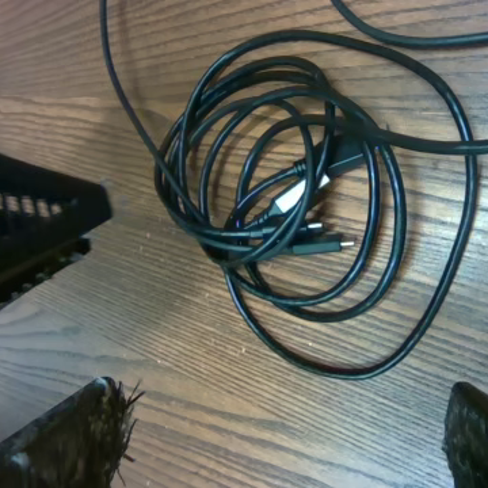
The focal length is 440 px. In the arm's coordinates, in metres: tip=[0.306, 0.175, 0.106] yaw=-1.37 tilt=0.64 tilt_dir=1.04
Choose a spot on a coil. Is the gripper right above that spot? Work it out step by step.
Coil: at (176, 190)
Spot straight below the gripper: (417, 317)
Offset right in the image ≈ -0.136 m
Offset up in the image ≈ 0.061 m
Image right, in the arm's axes = (cos(yaw), sin(yaw)) = (cos(-1.37), sin(-1.37)) = (0.199, -0.980)
Image up, in the arm's axes = (-sin(yaw), cos(yaw)) = (0.980, 0.199)
Move = offset right · image right + offset up · image up = -0.136 · (0.199, -0.980) + 0.061 · (0.980, 0.199) = (0.033, 0.145) m
Target = tip + move = (0.306, 0.175) + (0.033, 0.145) = (0.339, 0.320) m
Distance to move = √(0.033² + 0.145²) = 0.149 m
Lined up (within 0.02 m)? 0.149 ≥ 0.02, so no
